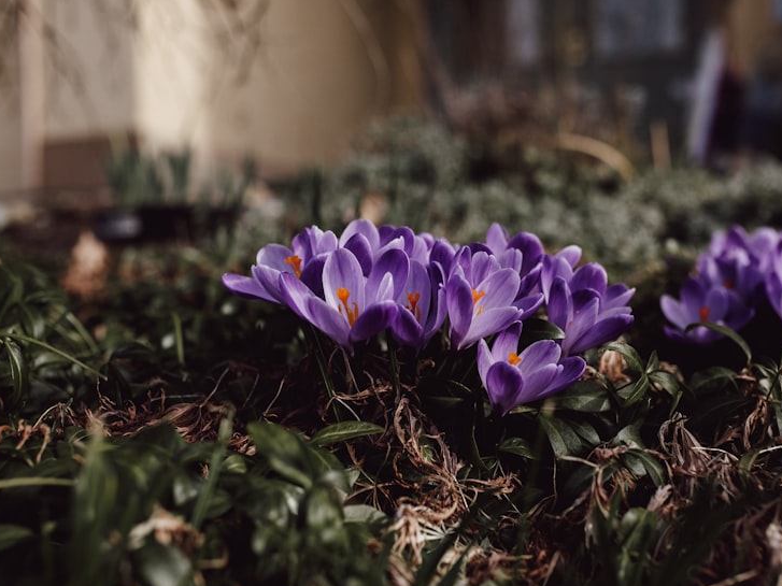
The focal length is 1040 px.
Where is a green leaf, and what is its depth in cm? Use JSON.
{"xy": [289, 454], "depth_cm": 40.2}
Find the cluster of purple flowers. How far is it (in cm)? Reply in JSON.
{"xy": [446, 300], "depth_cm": 45.1}
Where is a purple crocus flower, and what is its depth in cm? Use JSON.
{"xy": [350, 296], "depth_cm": 46.0}
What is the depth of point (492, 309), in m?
0.46
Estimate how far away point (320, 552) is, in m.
0.38
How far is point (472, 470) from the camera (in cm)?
47.5
